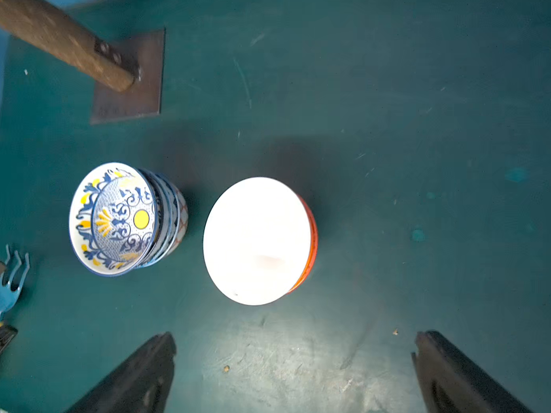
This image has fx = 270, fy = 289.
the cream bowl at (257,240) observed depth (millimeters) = 265
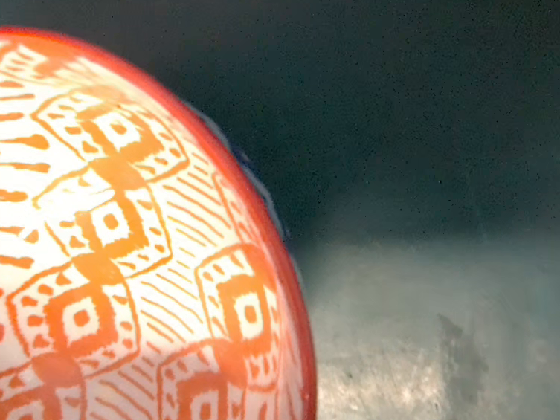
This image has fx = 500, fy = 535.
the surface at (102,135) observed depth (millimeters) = 115
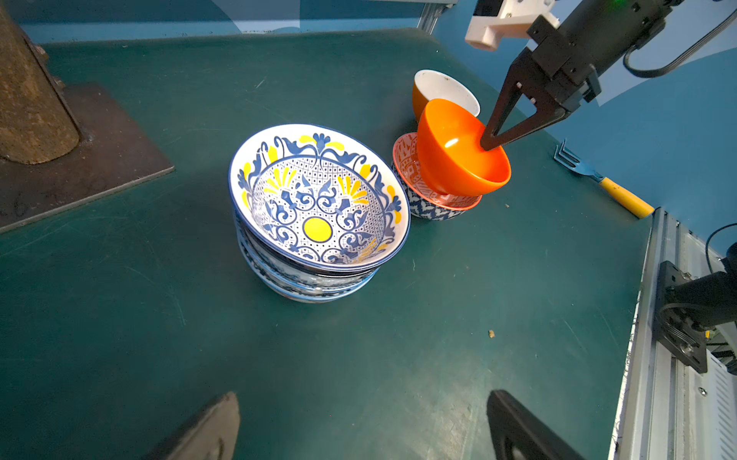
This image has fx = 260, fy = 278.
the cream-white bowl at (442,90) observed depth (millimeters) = 421
